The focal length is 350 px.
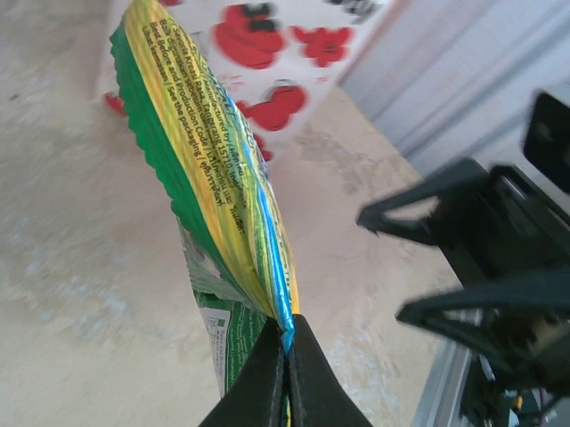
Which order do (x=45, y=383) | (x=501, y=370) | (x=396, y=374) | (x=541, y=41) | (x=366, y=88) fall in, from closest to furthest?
(x=45, y=383) < (x=396, y=374) < (x=501, y=370) < (x=541, y=41) < (x=366, y=88)

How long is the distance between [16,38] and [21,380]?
1.149ft

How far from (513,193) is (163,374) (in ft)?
0.945

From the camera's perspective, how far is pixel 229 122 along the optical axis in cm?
8.5

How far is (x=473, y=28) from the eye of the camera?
0.581m

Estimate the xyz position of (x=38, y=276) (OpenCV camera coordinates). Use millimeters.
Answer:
(-195, 52, 276)

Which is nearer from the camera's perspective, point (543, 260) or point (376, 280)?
point (543, 260)

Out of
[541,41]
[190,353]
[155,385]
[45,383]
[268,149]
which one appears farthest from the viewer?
[541,41]

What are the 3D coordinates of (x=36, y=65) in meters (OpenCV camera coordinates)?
(-0.264, -0.157, 0.369)

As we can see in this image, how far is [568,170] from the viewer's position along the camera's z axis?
0.159 metres

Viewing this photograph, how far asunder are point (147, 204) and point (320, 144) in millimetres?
305

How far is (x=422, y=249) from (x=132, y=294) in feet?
1.456

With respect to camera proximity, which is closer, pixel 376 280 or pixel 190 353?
pixel 190 353

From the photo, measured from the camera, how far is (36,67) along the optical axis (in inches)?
14.50

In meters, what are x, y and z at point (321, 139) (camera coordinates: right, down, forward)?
(0.065, -0.118, 0.571)

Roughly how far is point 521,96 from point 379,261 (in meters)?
0.392

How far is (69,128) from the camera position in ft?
1.157

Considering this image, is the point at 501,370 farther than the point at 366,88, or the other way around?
the point at 366,88

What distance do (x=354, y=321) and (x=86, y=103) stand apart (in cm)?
39.5

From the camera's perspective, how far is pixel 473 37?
587 mm

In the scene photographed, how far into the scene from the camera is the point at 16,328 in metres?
0.252

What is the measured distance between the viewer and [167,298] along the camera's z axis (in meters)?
0.319

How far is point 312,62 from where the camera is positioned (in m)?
0.291
